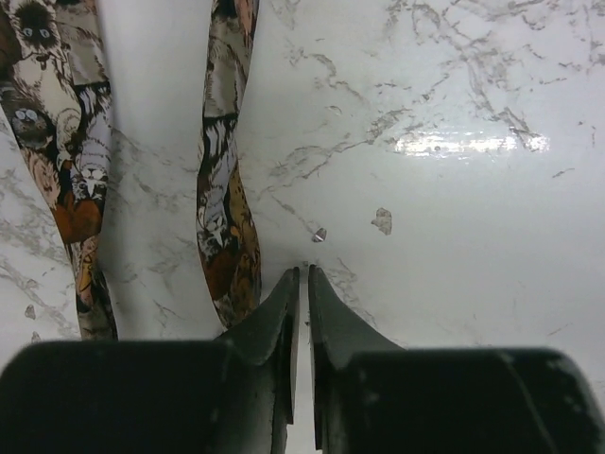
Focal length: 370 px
At what distance from the camera does the point at x=134, y=139 appear in m?
0.136
Guess how far the point at x=383, y=69 is from the lens. Answer in m.
0.118
Out of the point at x=355, y=291 and the point at x=92, y=124, which is closer in?
point at x=92, y=124
What is the depth value of the point at x=164, y=55 in m?
0.122
How far is the point at x=483, y=146 from where the picture was taken in m?
0.125
For the log: distance between the point at x=483, y=146 and the point at x=134, y=139 in m?
0.124
